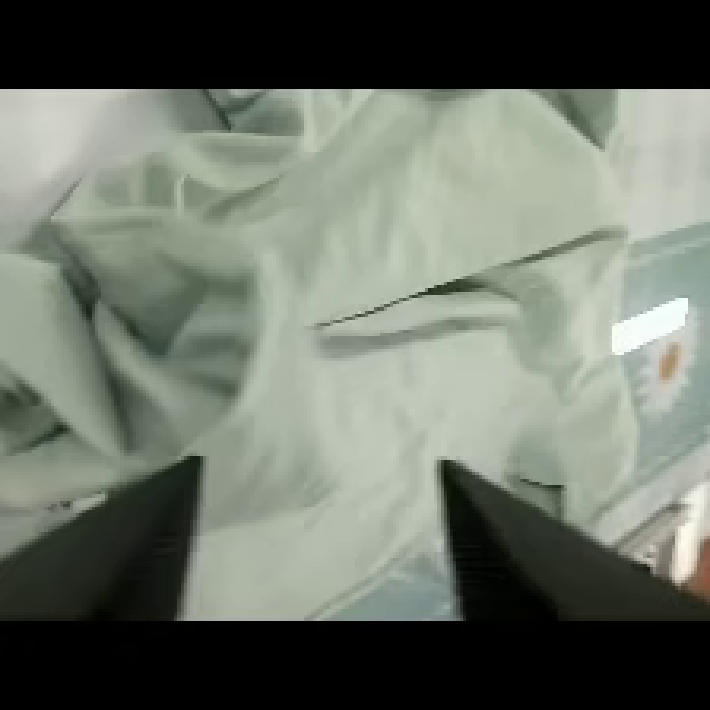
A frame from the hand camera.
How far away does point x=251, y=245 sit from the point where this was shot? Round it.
It's roughly 14 inches from the lens.
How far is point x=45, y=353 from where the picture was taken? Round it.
It's 12 inches away.
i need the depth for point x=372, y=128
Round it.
Estimated at 16 inches.
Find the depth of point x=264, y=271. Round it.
The camera is 15 inches from point x=264, y=271.
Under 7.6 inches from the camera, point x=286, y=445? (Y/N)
N
